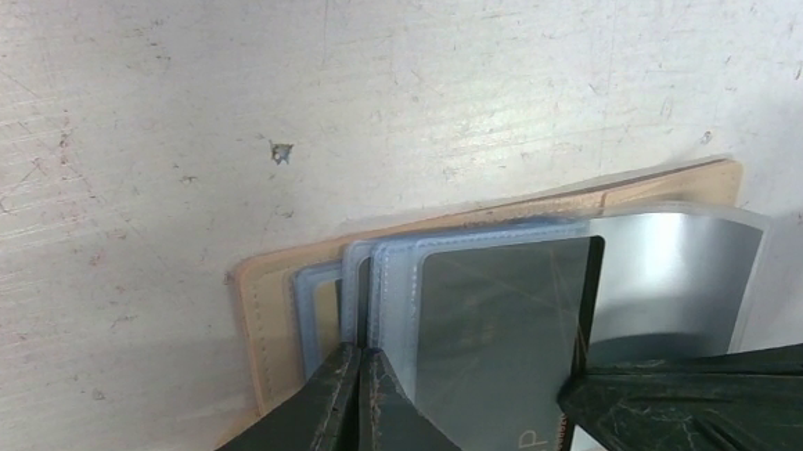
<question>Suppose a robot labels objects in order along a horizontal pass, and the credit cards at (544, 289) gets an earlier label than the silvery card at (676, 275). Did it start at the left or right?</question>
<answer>Left.</answer>
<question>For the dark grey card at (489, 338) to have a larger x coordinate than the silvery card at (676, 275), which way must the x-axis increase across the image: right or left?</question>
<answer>Left.</answer>
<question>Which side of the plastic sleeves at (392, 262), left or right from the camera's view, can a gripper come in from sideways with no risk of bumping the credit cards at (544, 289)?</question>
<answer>Left.</answer>
